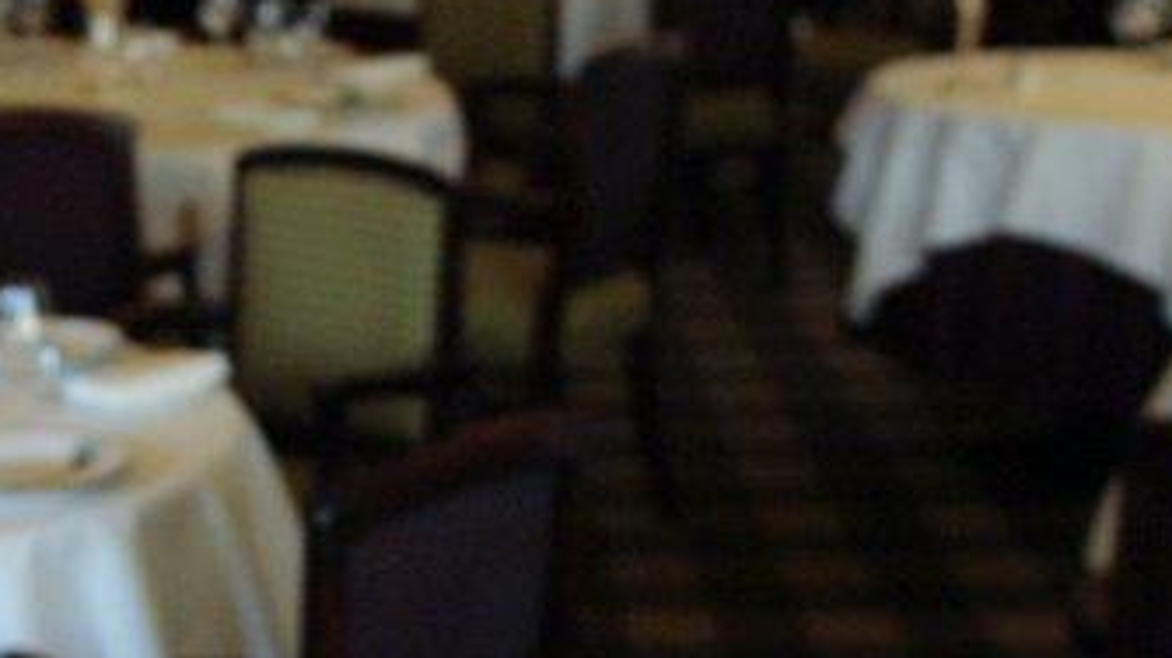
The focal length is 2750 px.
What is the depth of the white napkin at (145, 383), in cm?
386.5
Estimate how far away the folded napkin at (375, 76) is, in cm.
650.4
